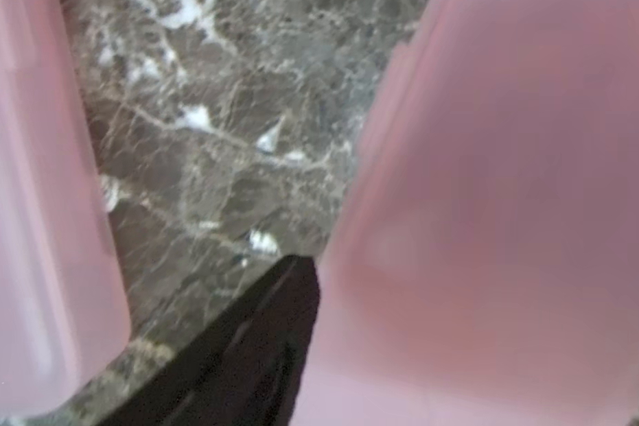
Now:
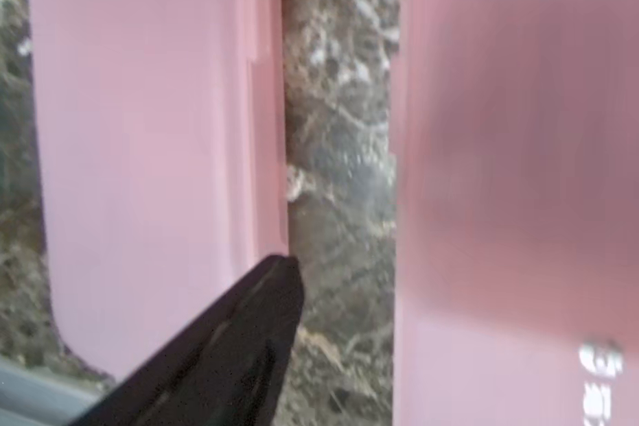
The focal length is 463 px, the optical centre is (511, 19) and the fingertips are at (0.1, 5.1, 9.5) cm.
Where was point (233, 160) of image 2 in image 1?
[11, 177]
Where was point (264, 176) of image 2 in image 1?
[65, 191]
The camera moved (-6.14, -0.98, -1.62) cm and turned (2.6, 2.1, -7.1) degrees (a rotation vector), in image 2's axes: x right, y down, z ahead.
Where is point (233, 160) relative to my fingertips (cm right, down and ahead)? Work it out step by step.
In image 1: (11, 177)
Lens distortion: small
Without the rotation = (11, 177) rotated by (-2.6, -2.1, 7.1) degrees = (-53, 140)
Shift in x = -53 - 233 = -286 px
Pixels from centre = -53 - 511 = -564 px
Depth = (focal length * move right - pixels from centre * move ahead) / shift = (463 * (-6.14) - (-564) * (-1.62)) / (-286) = (-2842.82 - 913.68) / (-286) = -3756.5 / (-286) = 13.1 cm
Right of the camera ~ -7.9 cm
Down from the camera ~ 3.8 cm
From the fingertips = (right, down, depth) - fingertips = (-7.9, 3.8, 13.1) - (0.1, 5.1, 9.5) = (-8.0, -1.3, 3.6) cm
Between the fingers? no
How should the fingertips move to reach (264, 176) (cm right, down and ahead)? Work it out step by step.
In image 1: (65, 191)
Lens distortion: small
Without the rotation = (65, 191) rotated by (-2.6, -2.1, 7.1) degrees = (3, 161)
Shift in x = 3 - 264 = -261 px
Pixels from centre = 3 - 511 = -508 px
Depth = (focal length * move right - pixels from centre * move ahead) / shift = (463 * (-6.14) - (-508) * (-1.62)) / (-261) = (-2842.82 - 822.96) / (-261) = -3665.78 / (-261) = 14.0 cm
Right of the camera ~ -7.5 cm
Down from the camera ~ 4.5 cm
From the fingertips = (right, down, depth) - fingertips = (-7.5, 4.5, 14.0) - (0.1, 5.1, 9.5) = (-7.6, -0.6, 4.5) cm
Between the fingers? no
